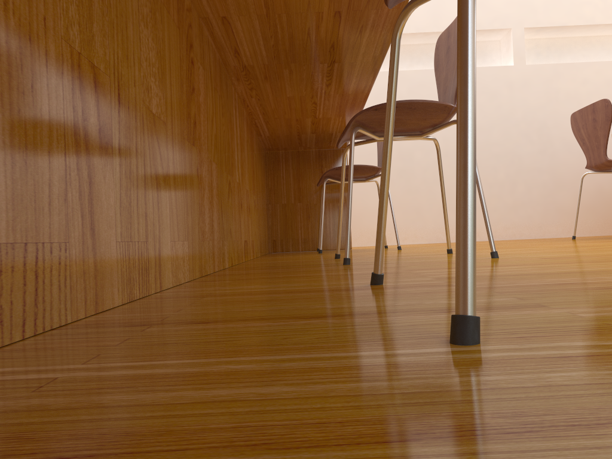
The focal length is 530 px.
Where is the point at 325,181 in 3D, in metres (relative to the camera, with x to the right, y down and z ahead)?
(0.09, -0.22, 2.46)

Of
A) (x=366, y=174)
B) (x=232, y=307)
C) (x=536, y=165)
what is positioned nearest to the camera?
(x=232, y=307)

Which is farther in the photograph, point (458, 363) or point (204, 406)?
point (458, 363)

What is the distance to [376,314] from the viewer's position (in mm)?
446

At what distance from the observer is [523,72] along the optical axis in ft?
12.1

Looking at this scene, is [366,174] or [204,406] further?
[366,174]

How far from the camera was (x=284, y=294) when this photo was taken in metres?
0.64

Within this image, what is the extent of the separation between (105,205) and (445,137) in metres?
3.37

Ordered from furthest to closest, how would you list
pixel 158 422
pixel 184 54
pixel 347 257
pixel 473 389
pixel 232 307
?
1. pixel 347 257
2. pixel 184 54
3. pixel 232 307
4. pixel 473 389
5. pixel 158 422

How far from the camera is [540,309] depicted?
1.42 feet

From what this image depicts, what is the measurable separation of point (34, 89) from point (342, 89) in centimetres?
142

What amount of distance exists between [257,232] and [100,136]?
1722mm

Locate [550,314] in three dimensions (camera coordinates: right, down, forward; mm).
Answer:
(187, 65, 405)

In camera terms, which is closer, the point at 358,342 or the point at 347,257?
the point at 358,342

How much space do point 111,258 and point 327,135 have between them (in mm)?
2032

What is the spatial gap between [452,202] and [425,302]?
10.8ft

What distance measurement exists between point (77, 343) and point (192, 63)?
80cm

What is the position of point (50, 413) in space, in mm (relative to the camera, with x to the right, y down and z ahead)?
(-103, 74, 213)

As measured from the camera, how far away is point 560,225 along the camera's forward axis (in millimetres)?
3652

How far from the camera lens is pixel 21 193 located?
40cm

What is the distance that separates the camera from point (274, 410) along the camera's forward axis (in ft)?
0.67

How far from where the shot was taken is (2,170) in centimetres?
38

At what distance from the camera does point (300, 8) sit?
44.4 inches
